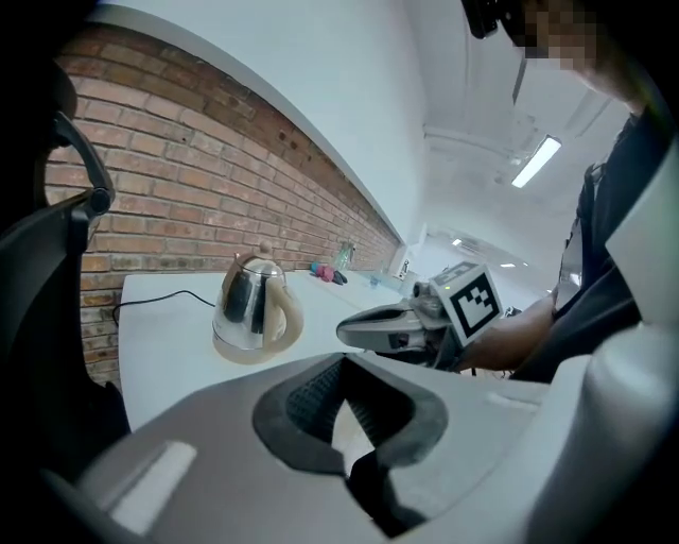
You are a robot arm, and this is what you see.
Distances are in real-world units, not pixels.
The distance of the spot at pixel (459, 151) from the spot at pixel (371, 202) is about 227.7 cm.
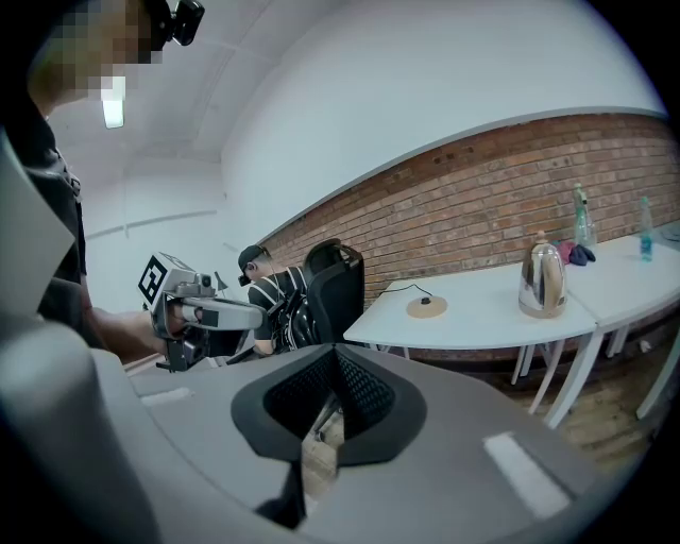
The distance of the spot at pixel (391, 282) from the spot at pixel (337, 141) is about 99.8 cm.
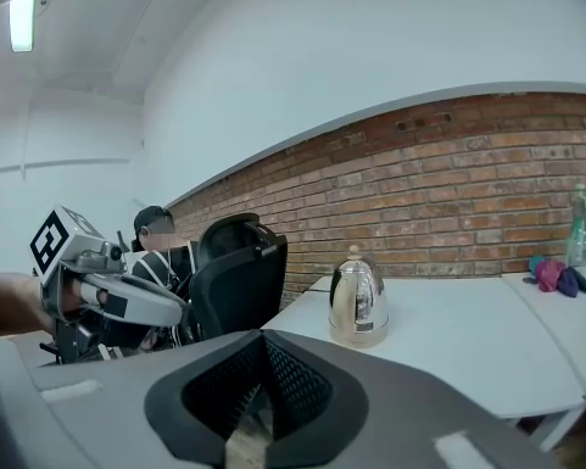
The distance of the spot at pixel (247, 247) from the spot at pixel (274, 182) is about 61.9 cm.
